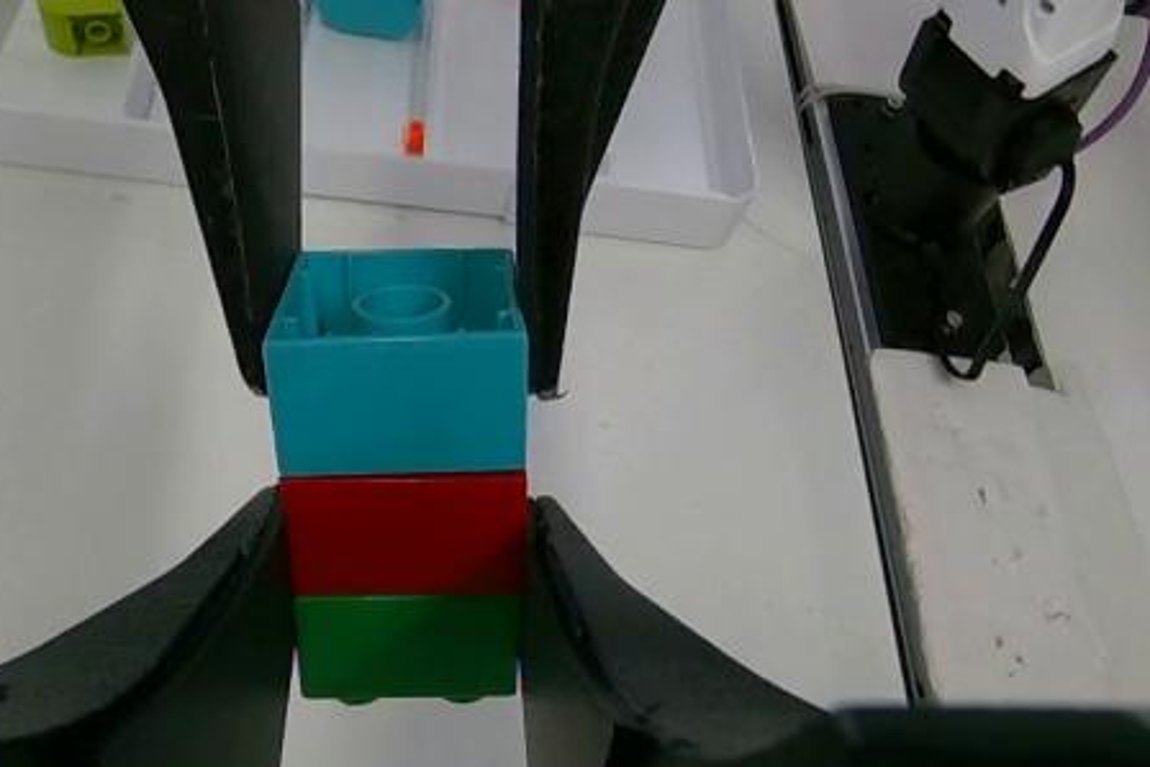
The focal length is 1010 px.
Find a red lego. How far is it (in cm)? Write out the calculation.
Location: (365, 532)
Endpoints: (291, 533), (524, 533)
Span in the image = 524 - 291 = 233 px
Actual span ~ 3.0 cm
Distance = focal length * actual span / span in the image = 1010 * 3.0 / 233 = 13.0 cm
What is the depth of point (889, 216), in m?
0.583
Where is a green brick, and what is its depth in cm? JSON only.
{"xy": [370, 647], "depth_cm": 14.0}
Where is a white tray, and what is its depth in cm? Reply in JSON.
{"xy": [29, 106], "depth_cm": 50.9}
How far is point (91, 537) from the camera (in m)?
0.441
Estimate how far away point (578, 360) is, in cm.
52.6
